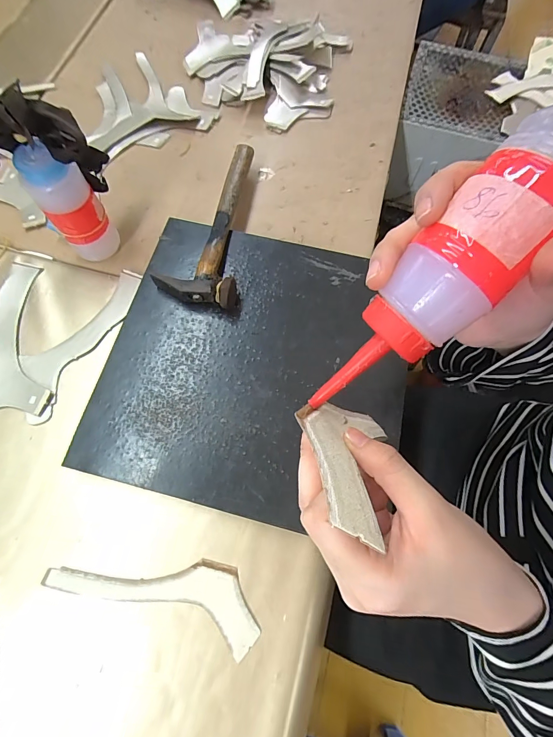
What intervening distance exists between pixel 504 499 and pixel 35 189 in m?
0.539

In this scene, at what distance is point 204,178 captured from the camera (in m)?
0.478

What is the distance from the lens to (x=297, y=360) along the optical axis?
0.363 m

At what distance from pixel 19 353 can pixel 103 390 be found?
115 millimetres

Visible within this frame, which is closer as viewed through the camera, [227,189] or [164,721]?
[164,721]

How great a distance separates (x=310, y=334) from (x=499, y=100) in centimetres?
54.3

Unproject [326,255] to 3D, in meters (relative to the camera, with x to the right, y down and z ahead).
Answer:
(0.057, -0.130, 0.407)

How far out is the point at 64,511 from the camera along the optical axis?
32.7cm

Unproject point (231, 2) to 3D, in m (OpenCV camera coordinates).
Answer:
(-0.076, -0.618, 0.596)

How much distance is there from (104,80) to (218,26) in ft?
0.719

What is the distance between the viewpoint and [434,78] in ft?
1.936

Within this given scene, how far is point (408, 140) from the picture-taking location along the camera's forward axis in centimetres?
57.0

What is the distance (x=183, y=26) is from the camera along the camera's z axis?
57.3 cm

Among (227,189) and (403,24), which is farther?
(403,24)

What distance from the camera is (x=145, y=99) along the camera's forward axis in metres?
0.517

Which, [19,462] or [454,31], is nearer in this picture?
[19,462]

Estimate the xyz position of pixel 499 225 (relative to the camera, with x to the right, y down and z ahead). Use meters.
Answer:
(0.086, -0.055, 0.135)

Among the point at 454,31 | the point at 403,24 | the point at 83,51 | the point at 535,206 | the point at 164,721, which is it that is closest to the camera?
the point at 535,206

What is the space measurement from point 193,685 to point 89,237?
0.442 metres

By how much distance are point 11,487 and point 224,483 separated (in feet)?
0.669

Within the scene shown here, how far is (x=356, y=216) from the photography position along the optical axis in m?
0.457

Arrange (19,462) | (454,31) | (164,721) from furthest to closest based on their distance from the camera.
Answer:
(454,31)
(19,462)
(164,721)

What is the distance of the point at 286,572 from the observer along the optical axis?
32.2cm
